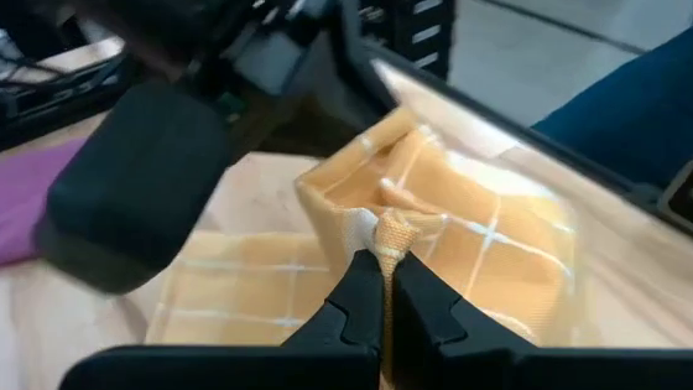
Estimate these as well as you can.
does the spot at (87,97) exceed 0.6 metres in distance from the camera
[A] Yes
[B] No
B

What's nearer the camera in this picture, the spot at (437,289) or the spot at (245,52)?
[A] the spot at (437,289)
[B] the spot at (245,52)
A

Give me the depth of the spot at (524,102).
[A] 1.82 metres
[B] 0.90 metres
A

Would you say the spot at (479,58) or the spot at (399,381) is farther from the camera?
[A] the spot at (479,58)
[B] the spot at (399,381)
A

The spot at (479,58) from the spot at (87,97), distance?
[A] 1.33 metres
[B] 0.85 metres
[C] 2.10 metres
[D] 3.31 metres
C

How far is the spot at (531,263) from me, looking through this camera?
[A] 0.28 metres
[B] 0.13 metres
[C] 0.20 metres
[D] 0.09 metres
B

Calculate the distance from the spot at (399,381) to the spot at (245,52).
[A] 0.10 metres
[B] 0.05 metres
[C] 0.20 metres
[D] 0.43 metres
A

